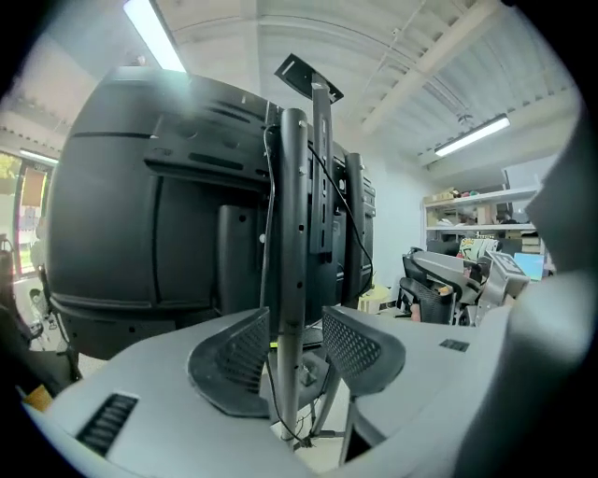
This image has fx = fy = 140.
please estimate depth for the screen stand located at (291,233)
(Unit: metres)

0.216 m.

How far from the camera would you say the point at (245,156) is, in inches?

8.1 in.

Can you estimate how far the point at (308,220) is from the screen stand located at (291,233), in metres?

0.098 m.

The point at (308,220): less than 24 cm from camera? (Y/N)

N.

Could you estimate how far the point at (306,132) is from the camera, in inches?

8.7 in.

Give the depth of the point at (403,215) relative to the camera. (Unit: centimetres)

203.7 cm.

